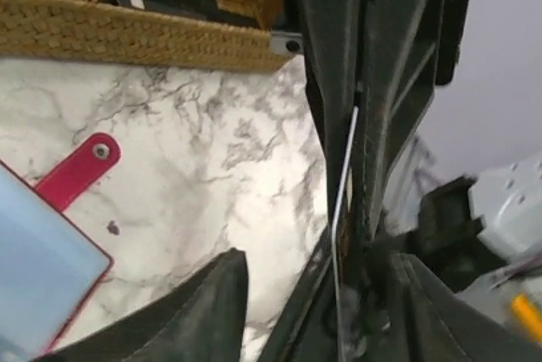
end effector to the wicker tray at <48, 13> axial (cm): 18.1
L/R offset to the wicker tray at <48, 13> (cm; positive means right): -15.5
